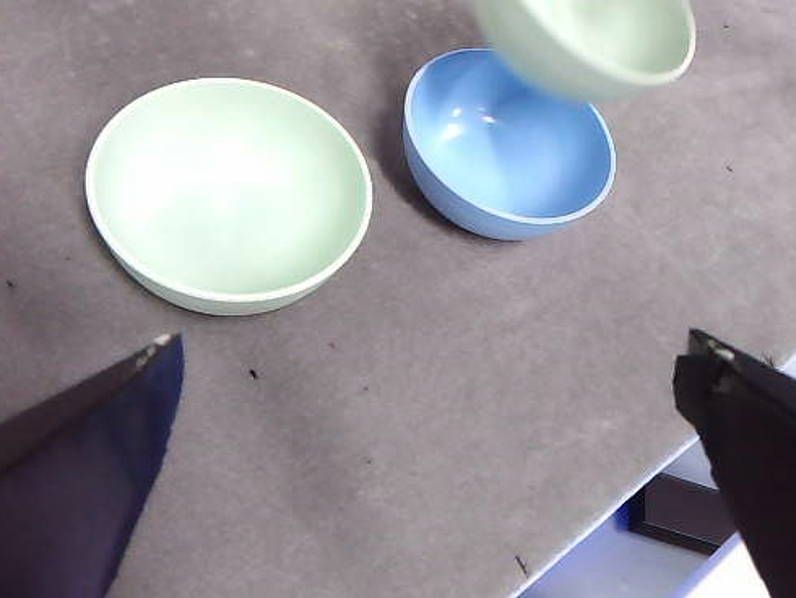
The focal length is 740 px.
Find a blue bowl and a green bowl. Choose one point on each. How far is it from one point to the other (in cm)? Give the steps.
Blue bowl: at (510, 160), depth ≈ 49.9 cm
Green bowl: at (229, 190), depth ≈ 41.8 cm
Difference across the image ≈ 16.9 cm
Depth difference = 49.9 - 41.8 = 8.1 cm
Distance = √(difference across the image² + depth difference²) = √(16.9² + 8.1²) = 18.7 cm
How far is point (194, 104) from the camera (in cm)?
40.2
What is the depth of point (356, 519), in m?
0.348
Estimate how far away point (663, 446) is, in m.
0.419
